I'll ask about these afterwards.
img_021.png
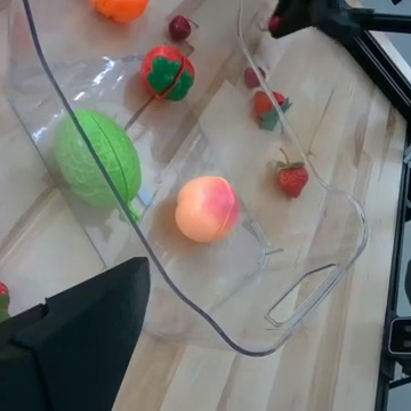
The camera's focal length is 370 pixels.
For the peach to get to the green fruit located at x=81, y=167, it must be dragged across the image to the left.
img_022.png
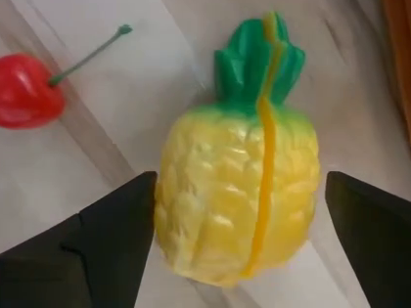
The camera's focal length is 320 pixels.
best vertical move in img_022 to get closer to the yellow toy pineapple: up
